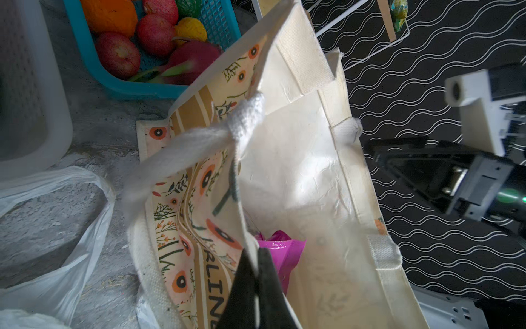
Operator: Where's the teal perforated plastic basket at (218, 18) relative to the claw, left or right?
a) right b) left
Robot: b
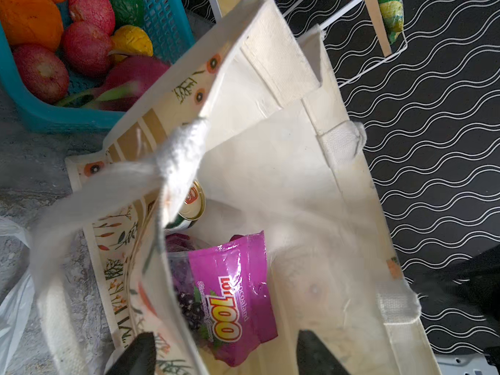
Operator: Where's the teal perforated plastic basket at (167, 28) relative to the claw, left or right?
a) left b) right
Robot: a
